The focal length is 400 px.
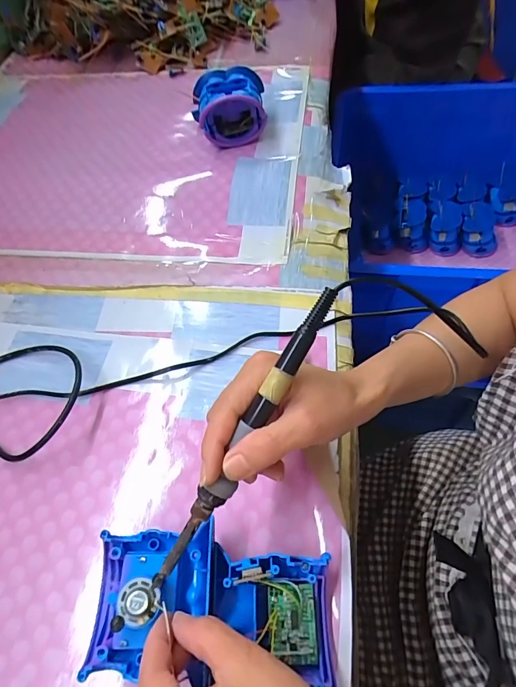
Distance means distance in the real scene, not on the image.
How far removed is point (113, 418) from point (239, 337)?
13.8cm

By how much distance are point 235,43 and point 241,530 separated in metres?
0.753

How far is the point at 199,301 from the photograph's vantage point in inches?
16.38

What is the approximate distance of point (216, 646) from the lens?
210 mm

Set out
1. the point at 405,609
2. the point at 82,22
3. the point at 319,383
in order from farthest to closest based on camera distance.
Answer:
the point at 82,22
the point at 405,609
the point at 319,383

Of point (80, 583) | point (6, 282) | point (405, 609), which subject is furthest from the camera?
point (6, 282)

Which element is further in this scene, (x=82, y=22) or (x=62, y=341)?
(x=82, y=22)

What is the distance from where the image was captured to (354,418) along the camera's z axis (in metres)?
0.256

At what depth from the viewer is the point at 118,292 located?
17.08 inches

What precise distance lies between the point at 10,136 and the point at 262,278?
464 millimetres

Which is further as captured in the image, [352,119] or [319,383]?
[352,119]

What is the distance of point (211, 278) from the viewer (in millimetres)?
436

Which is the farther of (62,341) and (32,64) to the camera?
(32,64)

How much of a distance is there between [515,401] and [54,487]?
0.365 meters

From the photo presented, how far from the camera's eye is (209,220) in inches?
18.53

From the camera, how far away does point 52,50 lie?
0.700 meters

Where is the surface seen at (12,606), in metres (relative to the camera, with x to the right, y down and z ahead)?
(-0.180, 0.193, 0.291)

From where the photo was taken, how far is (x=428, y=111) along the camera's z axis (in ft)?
2.626

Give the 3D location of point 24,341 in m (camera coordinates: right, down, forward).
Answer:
(-0.239, -0.002, 0.406)

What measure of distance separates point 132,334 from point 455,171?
81.9 centimetres

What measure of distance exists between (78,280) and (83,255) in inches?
1.54

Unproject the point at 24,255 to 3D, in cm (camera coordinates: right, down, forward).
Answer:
(-28.2, -10.6, 47.8)

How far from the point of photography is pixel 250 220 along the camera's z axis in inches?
18.35
